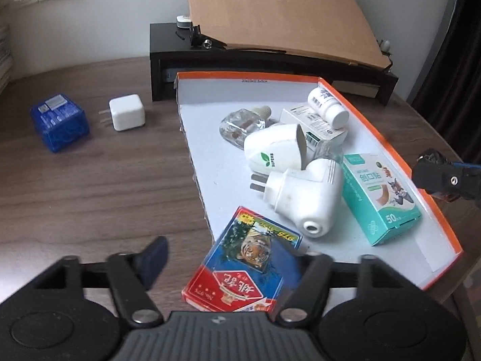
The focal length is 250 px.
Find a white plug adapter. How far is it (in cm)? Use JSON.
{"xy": [308, 196], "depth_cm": 18.8}
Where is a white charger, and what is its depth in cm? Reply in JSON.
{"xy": [126, 111], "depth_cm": 27.3}
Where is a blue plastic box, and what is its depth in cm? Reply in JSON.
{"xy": [59, 120], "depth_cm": 24.2}
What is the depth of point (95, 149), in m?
0.261
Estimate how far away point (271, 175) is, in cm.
20.8
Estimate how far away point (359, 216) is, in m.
0.223
